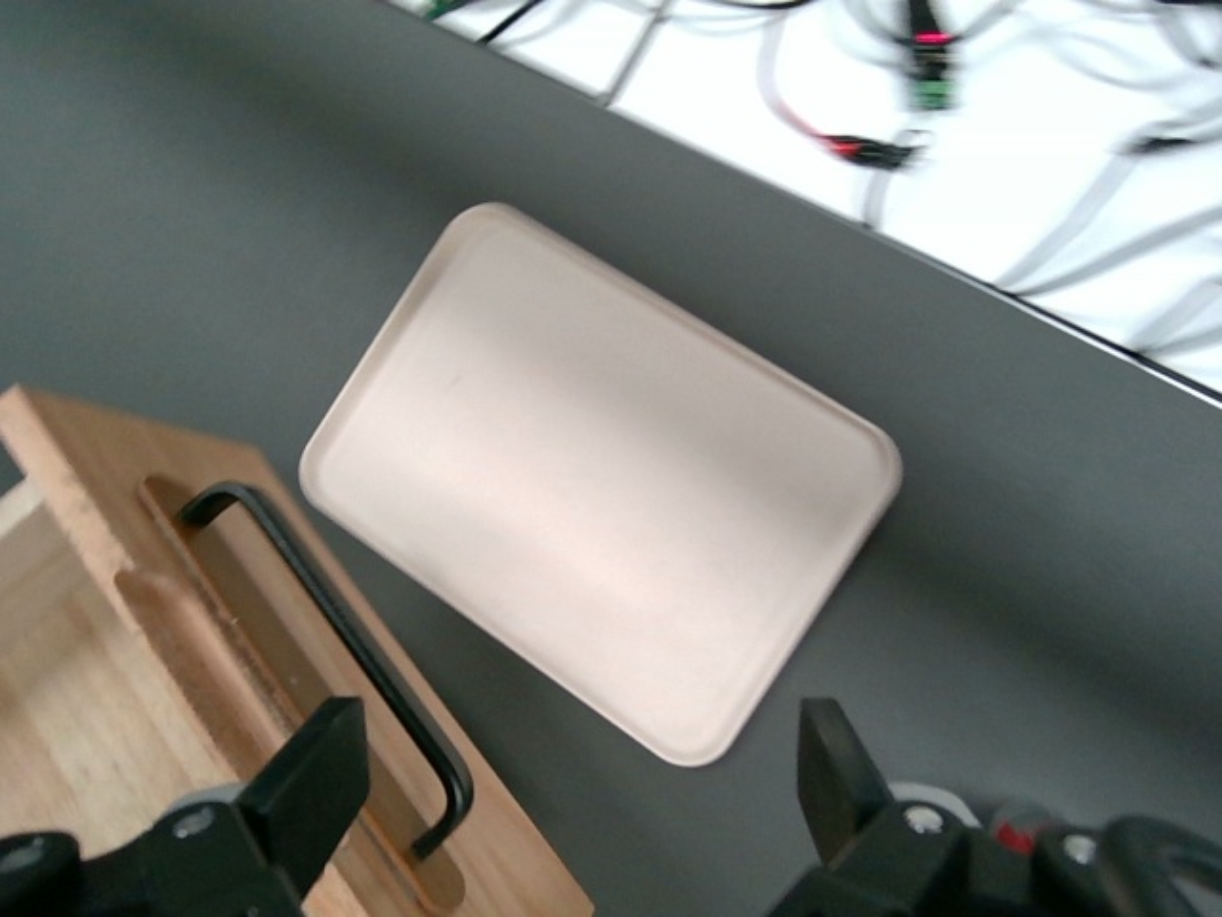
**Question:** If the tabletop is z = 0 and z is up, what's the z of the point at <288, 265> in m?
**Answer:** 0.000 metres

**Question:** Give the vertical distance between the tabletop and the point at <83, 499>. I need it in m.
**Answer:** 0.307 metres

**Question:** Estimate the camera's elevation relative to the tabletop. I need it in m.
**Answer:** 0.526 metres

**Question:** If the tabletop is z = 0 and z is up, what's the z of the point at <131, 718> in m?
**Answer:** 0.202 metres

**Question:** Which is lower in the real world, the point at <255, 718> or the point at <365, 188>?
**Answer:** the point at <365, 188>

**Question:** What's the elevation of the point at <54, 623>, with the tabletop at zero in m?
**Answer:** 0.206 metres

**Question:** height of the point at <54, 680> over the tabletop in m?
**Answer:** 0.201 metres

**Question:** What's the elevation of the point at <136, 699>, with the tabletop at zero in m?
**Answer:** 0.202 metres

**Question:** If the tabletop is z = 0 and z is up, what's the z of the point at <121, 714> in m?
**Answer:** 0.202 metres

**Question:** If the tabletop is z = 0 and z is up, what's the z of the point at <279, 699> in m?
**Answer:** 0.282 metres

